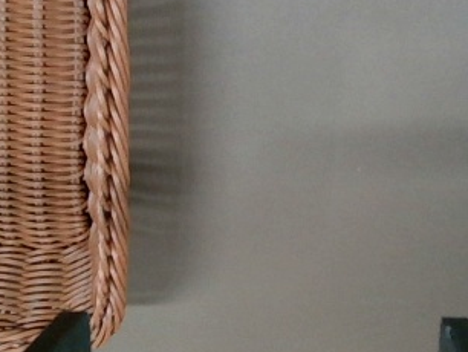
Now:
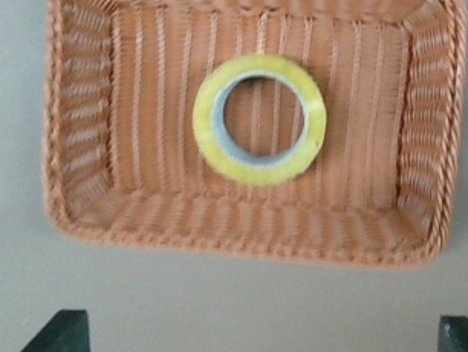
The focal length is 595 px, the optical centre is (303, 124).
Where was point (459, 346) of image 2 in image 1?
on the gripper
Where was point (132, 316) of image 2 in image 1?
out of view
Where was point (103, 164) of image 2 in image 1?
out of view
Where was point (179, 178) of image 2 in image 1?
out of view
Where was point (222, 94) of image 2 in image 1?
out of view
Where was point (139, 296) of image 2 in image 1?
out of view
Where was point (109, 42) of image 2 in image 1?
out of view
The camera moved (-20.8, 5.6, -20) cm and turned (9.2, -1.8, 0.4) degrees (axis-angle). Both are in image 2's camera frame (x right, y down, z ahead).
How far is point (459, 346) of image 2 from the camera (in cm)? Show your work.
In image 1: it moves with the camera, so can't triangulate
Estimated depth ≈ 13.1 cm
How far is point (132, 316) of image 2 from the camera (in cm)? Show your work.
In image 1: out of view, so can't triangulate
Estimated depth ≈ 57.3 cm
